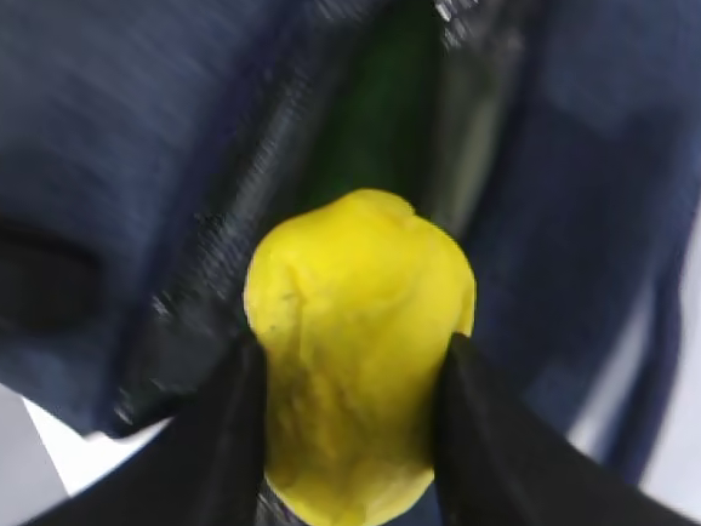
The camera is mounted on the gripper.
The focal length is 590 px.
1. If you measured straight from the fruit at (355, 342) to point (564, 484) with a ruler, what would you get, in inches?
Straight line: 1.6 inches.
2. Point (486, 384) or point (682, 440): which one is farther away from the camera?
Point (682, 440), by depth.
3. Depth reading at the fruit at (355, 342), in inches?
The fruit at (355, 342) sits about 3.9 inches away.
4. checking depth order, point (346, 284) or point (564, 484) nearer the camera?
Point (564, 484) sits closer.
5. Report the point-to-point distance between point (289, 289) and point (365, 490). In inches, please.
Approximately 1.4 inches.
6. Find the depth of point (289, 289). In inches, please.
Roughly 3.9 inches from the viewpoint.
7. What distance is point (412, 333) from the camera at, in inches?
Looks like 4.0 inches.
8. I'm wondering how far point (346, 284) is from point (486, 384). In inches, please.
Looks like 1.1 inches.
